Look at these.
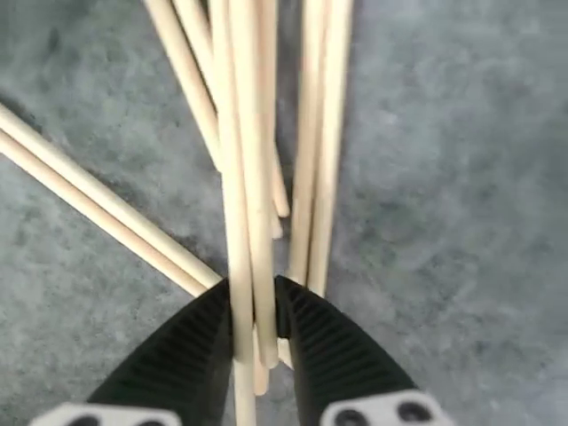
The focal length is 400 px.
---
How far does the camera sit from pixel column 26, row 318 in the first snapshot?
It's roughly 0.156 m from the lens.

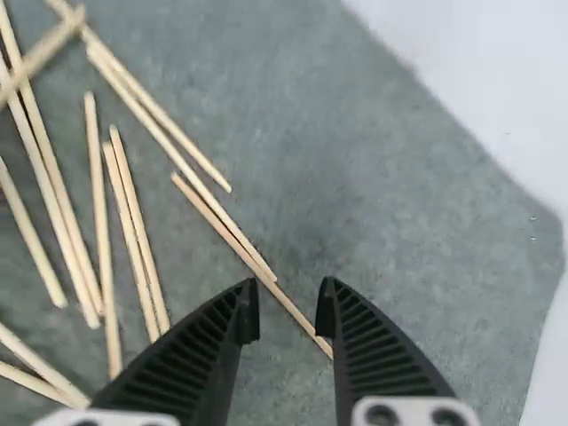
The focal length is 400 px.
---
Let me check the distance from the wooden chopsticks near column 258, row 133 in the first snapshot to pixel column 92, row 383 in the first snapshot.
Roughly 0.142 m in a straight line.

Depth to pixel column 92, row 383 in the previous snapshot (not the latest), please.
Close to 0.170 m.

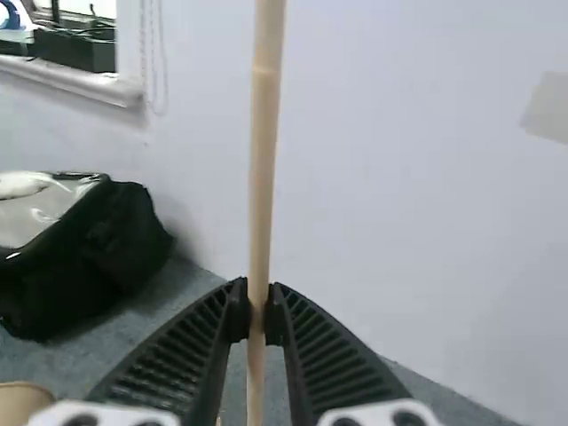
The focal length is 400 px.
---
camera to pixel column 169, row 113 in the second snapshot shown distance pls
Maybe 0.280 m.

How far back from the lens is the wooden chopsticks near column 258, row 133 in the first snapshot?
0.092 m from the camera.

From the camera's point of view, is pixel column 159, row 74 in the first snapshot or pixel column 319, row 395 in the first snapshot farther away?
Pixel column 159, row 74 in the first snapshot, I'd say.

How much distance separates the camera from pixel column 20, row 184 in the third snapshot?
Somewhere near 0.595 m.

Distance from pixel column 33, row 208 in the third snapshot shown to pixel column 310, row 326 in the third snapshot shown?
They're about 0.568 m apart.

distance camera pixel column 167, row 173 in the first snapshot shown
0.124 m.

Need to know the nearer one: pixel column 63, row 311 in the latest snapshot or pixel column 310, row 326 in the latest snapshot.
Pixel column 310, row 326 in the latest snapshot is nearer the lens.

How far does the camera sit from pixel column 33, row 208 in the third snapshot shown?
Roughly 0.545 m.

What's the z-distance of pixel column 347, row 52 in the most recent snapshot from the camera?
Roughly 0.479 m.

